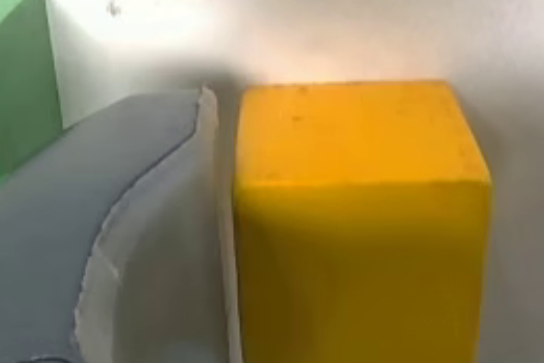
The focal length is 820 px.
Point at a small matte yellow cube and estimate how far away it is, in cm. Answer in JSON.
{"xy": [359, 224], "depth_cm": 12.5}
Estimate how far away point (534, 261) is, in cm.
17.5
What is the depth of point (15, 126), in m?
0.140
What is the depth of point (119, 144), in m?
0.107
